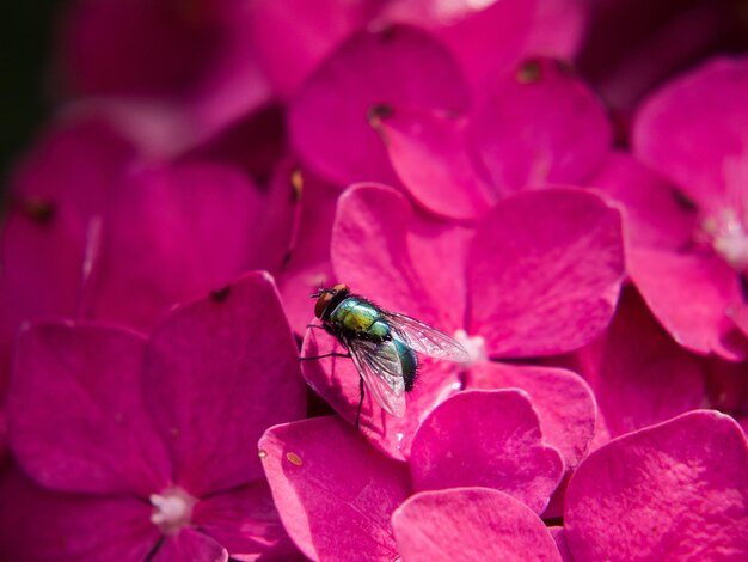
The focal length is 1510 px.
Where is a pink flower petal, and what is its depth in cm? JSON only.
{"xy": [222, 383], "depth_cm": 9.8}
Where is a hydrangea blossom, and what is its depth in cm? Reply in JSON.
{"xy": [491, 286], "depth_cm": 10.2}
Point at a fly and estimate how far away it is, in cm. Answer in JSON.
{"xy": [380, 344], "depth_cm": 9.3}
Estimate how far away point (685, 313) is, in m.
0.10
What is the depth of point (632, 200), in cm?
11.0
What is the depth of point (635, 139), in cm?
11.5
